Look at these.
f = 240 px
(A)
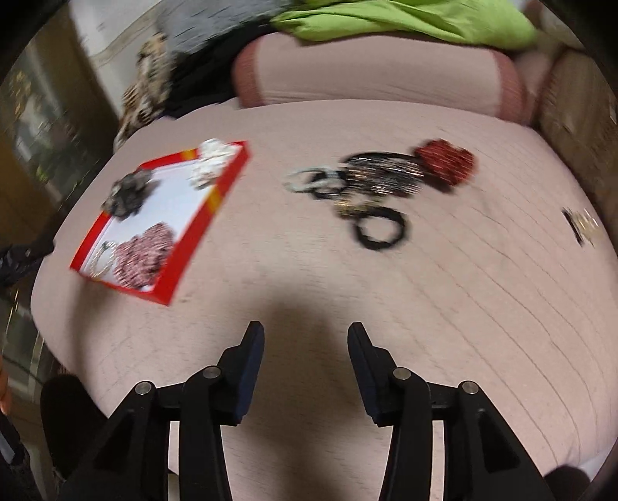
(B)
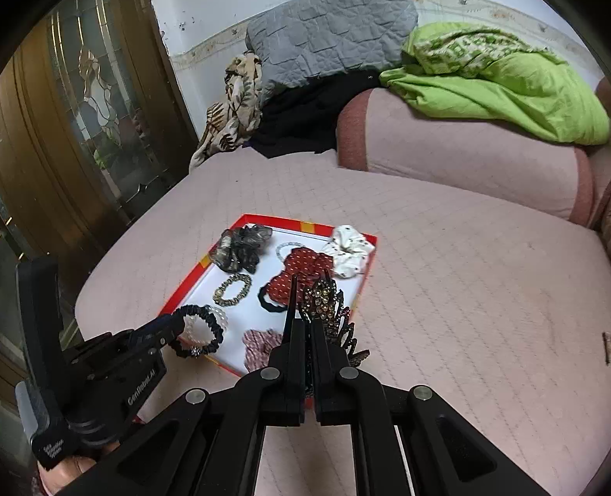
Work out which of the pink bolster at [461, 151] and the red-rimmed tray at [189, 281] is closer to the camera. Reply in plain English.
Pretty sure it's the red-rimmed tray.

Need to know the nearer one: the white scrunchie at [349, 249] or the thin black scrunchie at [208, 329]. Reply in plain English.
Going with the thin black scrunchie.

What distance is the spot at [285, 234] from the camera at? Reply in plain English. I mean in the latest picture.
I'd estimate 0.436 m.

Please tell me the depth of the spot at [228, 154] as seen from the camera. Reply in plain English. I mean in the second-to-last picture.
Roughly 0.299 m from the viewpoint.

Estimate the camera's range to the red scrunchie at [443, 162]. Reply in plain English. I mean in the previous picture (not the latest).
Somewhere near 0.218 m.

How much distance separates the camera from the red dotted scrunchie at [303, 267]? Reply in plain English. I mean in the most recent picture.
That's 0.323 m.

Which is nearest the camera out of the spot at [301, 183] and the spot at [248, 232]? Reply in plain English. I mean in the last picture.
The spot at [248, 232], by the look of it.

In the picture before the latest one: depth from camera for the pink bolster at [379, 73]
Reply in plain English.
That's 0.397 m.

